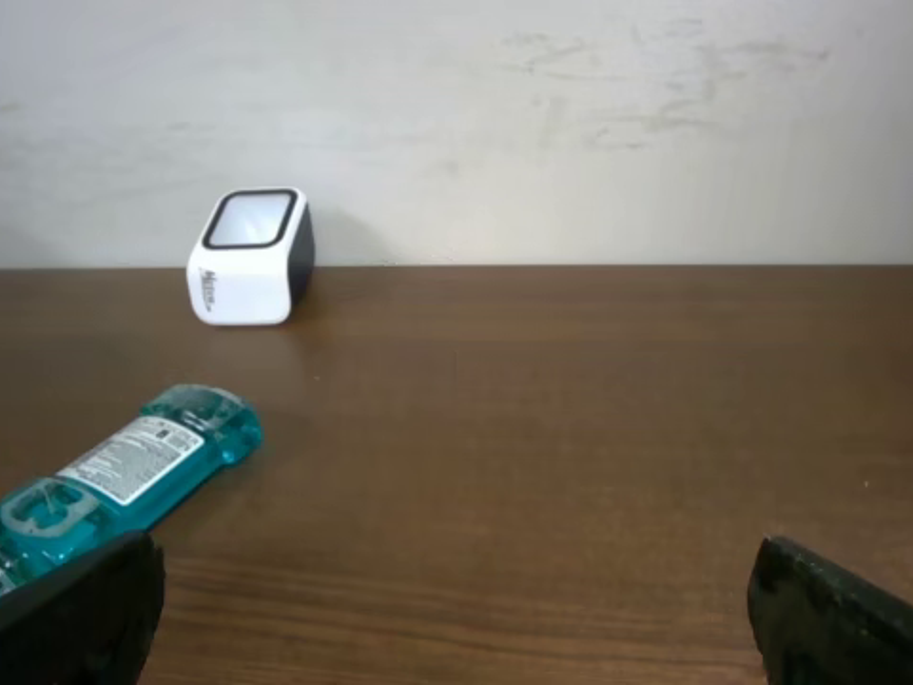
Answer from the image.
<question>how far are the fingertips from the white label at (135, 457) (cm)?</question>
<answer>29.7</answer>
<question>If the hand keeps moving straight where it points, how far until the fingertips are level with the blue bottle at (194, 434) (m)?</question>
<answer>0.228</answer>
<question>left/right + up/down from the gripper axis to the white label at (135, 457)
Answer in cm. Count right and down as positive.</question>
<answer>(-17.4, 12.6)</answer>
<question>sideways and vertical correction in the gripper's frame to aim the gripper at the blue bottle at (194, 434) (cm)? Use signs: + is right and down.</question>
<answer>(-15.0, 12.6)</answer>
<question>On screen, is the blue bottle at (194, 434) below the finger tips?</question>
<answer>no</answer>
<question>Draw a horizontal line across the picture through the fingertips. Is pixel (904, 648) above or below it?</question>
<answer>below</answer>
